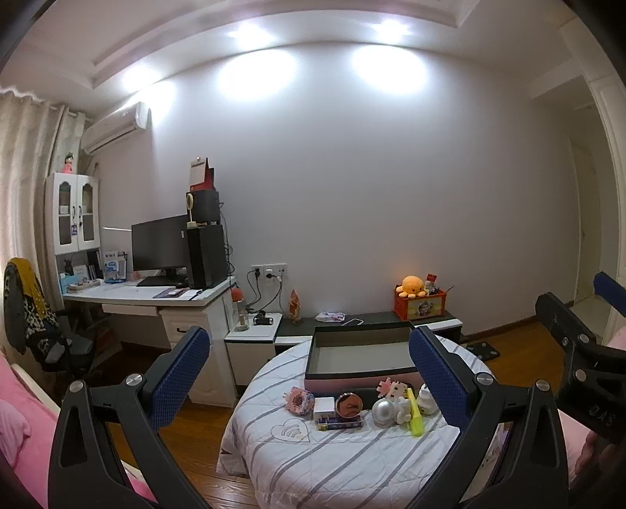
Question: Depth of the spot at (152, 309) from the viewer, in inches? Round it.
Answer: 44

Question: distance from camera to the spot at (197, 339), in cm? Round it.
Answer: 9

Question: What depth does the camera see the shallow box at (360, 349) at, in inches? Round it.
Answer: 24

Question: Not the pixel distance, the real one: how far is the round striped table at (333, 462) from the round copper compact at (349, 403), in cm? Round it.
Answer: 11

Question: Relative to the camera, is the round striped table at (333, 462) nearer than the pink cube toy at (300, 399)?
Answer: yes

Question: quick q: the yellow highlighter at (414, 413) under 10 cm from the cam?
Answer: no

